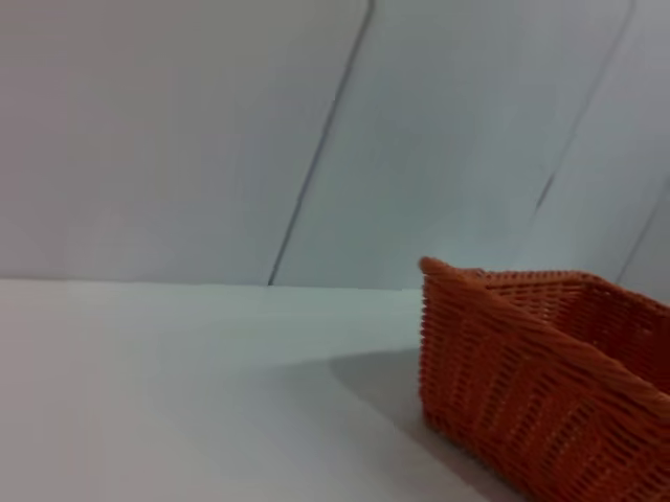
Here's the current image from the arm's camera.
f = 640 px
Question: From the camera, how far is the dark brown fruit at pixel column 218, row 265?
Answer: no dark brown fruit visible

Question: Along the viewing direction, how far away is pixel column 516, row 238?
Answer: 77.2 cm

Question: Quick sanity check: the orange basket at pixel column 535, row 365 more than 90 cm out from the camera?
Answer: no

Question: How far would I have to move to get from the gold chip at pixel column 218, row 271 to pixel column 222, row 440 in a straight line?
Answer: not visible

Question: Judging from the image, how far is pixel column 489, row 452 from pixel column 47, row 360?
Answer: 27.6 cm

